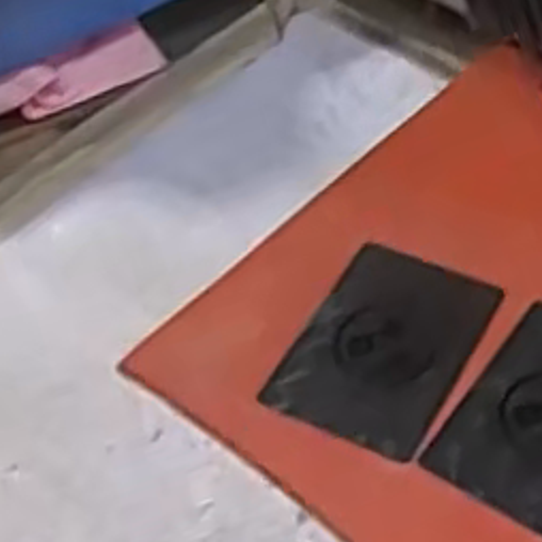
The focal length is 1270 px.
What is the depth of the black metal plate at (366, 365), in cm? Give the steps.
Edge pixels: (428, 262), (331, 434)
Physical span ≈ 7.3 cm
Span in the image = √((428 − 331)² + (434 − 262)²) = 197 px
Depth = focal length × physical span / span in the image = 1270 × 7.3 / 197 = 47.1 cm
